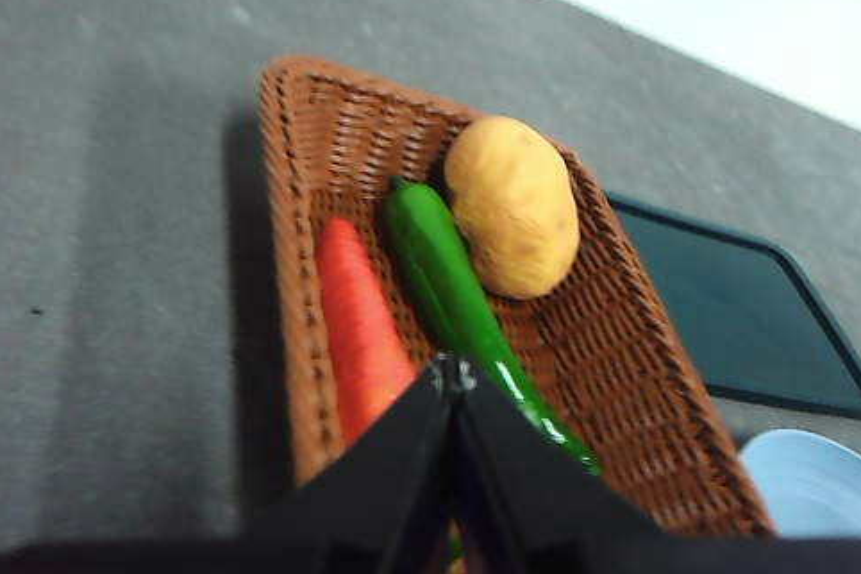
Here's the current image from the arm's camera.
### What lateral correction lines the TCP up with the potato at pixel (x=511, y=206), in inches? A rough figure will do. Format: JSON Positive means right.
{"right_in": 1}

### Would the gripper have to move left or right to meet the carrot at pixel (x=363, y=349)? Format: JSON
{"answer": "left"}

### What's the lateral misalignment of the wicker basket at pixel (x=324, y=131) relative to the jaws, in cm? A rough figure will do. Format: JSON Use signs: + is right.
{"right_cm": -6}

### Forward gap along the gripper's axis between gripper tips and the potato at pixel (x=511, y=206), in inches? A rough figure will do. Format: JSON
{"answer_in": 9}

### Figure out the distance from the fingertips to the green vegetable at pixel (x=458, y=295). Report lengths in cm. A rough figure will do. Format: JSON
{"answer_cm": 22}

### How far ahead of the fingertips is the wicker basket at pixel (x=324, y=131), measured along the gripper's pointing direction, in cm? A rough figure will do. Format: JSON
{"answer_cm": 27}

